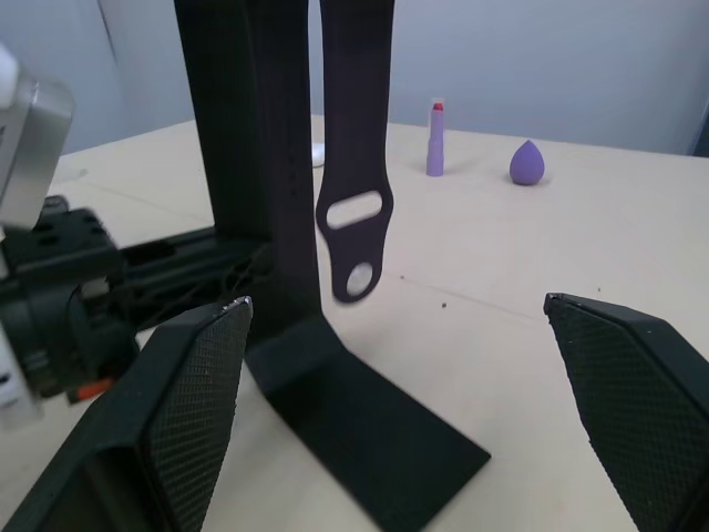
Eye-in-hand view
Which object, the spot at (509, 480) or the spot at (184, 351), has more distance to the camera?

The spot at (509, 480).

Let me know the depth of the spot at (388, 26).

~135 mm.

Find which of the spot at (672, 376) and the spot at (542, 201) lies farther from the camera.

The spot at (542, 201).

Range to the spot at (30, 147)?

~104 mm.

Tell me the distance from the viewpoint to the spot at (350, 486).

~170 mm.

